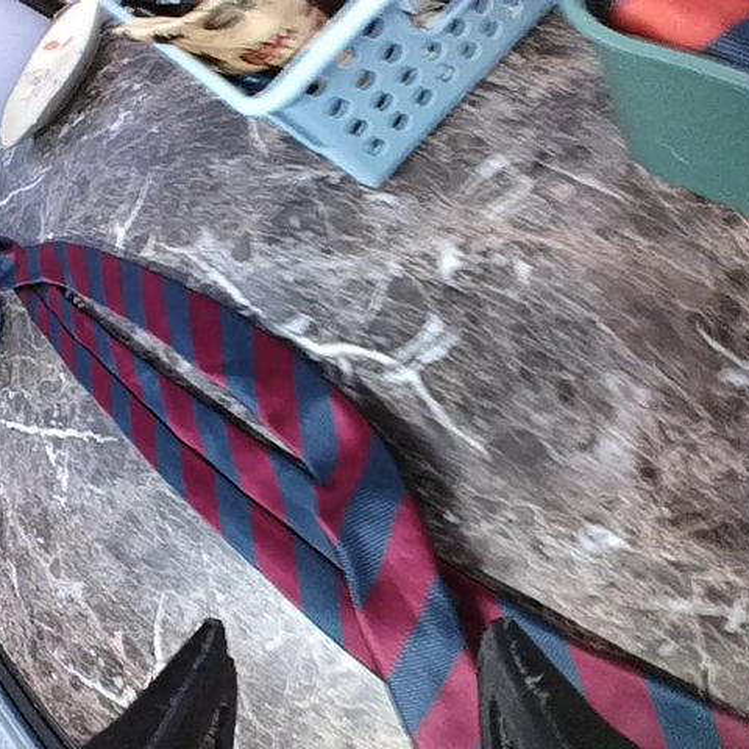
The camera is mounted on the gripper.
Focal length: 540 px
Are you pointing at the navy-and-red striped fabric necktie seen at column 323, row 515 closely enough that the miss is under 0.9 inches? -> No.
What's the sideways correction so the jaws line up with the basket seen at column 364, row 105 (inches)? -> Right: 0.1 inches.
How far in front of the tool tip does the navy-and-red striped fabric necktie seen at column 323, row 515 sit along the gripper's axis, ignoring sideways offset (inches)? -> Approx. 4.0 inches.
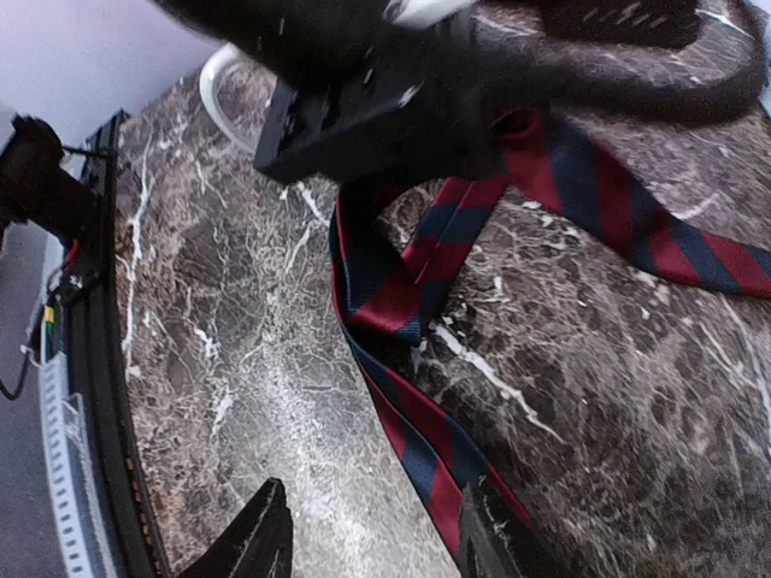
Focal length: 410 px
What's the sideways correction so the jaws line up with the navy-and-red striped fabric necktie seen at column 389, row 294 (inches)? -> Right: 0.3 inches.
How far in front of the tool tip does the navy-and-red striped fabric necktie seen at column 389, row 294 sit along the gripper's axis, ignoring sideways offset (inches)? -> Approx. 5.0 inches.
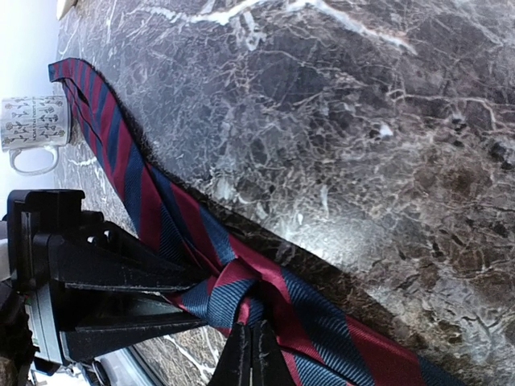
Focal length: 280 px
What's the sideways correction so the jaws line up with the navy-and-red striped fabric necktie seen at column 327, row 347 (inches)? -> Right: 1.2 inches.
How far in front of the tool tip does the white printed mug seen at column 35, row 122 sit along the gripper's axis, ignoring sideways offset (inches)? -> Approx. 10.5 inches.
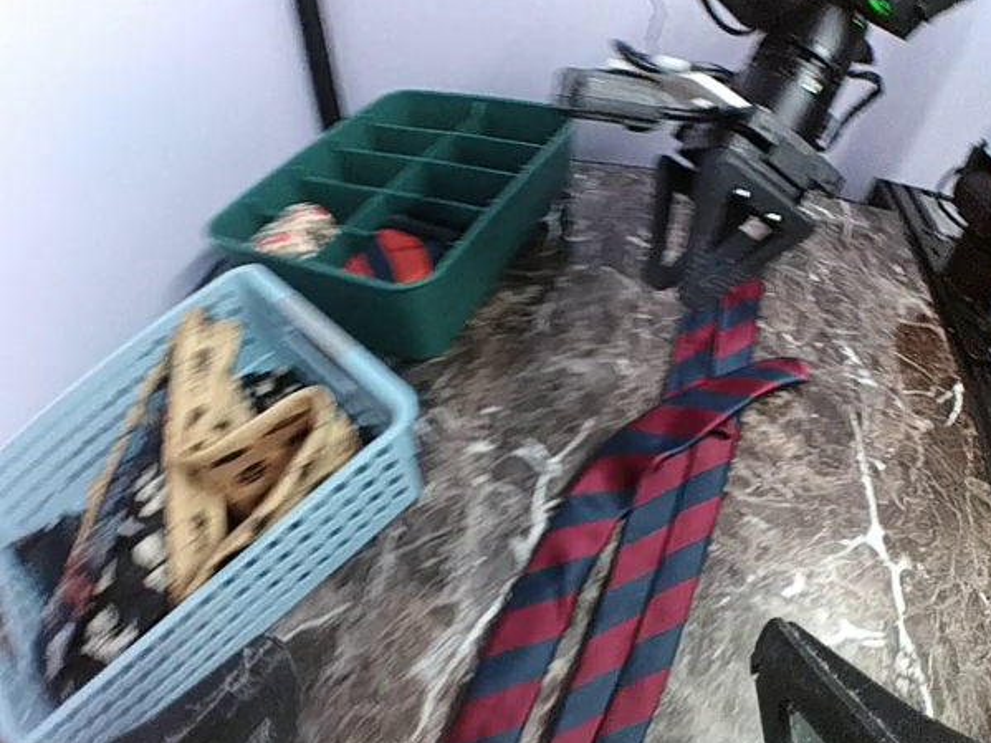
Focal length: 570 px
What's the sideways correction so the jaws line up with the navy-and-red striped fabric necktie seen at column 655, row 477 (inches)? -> Right: 3.4 inches.
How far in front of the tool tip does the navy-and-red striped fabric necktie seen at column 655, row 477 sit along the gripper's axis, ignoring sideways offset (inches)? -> Approx. 9.0 inches.
